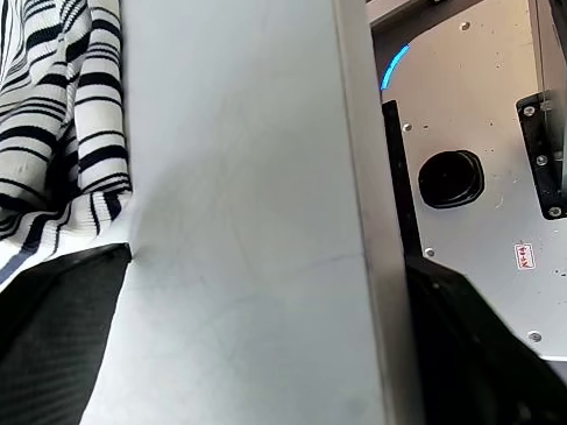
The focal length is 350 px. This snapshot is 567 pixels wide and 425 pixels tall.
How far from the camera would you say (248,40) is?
0.090 m

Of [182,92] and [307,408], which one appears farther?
[182,92]

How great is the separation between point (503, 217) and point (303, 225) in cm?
44.4

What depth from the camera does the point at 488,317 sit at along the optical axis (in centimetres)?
6.2

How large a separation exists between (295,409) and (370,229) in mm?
40

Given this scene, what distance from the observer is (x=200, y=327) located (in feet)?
0.284

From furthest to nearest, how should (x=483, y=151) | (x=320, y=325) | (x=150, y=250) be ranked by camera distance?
(x=483, y=151)
(x=150, y=250)
(x=320, y=325)

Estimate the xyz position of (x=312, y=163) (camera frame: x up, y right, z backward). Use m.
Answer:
(0.010, 0.006, -0.075)

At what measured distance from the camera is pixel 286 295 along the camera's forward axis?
0.074 meters

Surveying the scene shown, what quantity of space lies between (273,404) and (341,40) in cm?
7.7

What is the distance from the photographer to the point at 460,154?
47.5 centimetres

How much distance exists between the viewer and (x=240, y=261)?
83mm

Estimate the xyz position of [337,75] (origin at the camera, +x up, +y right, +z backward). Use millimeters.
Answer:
(27, 10, -74)

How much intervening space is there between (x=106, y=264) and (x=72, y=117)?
0.225 feet

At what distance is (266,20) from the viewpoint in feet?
0.287

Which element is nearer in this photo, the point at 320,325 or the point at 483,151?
the point at 320,325

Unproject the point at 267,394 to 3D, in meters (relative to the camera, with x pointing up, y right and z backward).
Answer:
(-0.040, -0.004, -0.075)

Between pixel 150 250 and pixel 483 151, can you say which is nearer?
pixel 150 250

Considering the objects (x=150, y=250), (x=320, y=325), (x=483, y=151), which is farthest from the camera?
(x=483, y=151)

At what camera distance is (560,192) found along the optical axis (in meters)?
0.410

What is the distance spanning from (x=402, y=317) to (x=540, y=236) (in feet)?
1.435

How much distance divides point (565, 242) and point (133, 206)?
0.462 metres

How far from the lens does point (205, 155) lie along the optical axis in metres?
0.094
